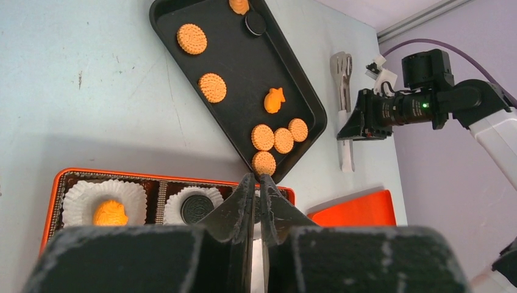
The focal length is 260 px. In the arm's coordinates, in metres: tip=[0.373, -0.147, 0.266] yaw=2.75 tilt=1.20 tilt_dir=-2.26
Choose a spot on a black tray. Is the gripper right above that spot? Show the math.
Black tray: pixel (255, 63)
Where the gripper would land: (154, 192)
Offset right in the picture ~ 0.176 m
Offset up in the picture ~ 0.248 m
Picture right, in the arm's axes = (cos(yaw), sin(yaw)) = (cos(2.75), sin(2.75)) = (-0.924, 0.382)
Picture up, in the arm's axes = (-sin(yaw), cos(yaw)) = (-0.382, -0.924)
Move = offset right * picture right + offset up * picture up = 0.176 * (-0.924, 0.382) + 0.248 * (-0.382, -0.924) = (-0.257, -0.162) m
Target = tip + move = (0.373, -0.147) + (-0.257, -0.162) = (0.116, -0.309) m
Length of the move = sqrt((-0.257)**2 + (-0.162)**2) = 0.304 m
Lined up (within 0.02 m)? 0.304 >= 0.02, so no
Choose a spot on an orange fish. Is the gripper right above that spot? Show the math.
Orange fish: pixel (275, 97)
Where the gripper would land: (154, 192)
Offset right in the picture ~ 0.212 m
Offset up in the picture ~ 0.183 m
Picture right, in the arm's axes = (cos(yaw), sin(yaw)) = (cos(2.75), sin(2.75)) = (-0.924, 0.382)
Picture up, in the arm's axes = (-sin(yaw), cos(yaw)) = (-0.382, -0.924)
Move = offset right * picture right + offset up * picture up = 0.212 * (-0.924, 0.382) + 0.183 * (-0.382, -0.924) = (-0.266, -0.088) m
Target = tip + move = (0.373, -0.147) + (-0.266, -0.088) = (0.107, -0.235) m
Length of the move = sqrt((-0.266)**2 + (-0.088)**2) = 0.280 m
Lined up (within 0.02 m)? 0.280 >= 0.02, so no
